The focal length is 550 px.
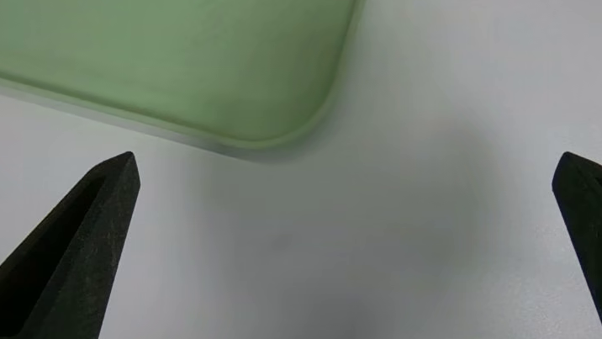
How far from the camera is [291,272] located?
0.724 feet

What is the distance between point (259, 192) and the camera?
0.751ft

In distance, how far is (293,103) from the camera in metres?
0.230

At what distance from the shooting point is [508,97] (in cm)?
21.5

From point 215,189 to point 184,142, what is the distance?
0.084 feet

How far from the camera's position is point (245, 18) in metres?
0.241

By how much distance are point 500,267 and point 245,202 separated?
10.4cm

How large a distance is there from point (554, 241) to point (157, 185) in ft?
0.534

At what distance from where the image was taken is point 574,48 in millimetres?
213

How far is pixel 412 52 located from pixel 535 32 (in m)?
0.048

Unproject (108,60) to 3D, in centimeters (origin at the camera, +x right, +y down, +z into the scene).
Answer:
(-8.8, -5.0, 25.1)

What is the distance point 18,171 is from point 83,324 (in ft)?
0.633

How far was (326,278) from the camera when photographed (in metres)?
0.217

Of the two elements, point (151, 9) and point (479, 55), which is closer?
point (479, 55)

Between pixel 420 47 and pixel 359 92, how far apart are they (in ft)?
0.101

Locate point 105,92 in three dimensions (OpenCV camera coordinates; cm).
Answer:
(-8.9, -3.5, 24.9)

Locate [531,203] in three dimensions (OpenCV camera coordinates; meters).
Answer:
(0.087, 0.013, 0.207)

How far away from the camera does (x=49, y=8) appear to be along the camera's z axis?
0.861ft

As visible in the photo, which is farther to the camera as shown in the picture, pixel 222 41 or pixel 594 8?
pixel 222 41

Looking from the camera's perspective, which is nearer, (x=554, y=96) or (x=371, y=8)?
(x=554, y=96)

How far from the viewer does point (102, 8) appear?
256 mm
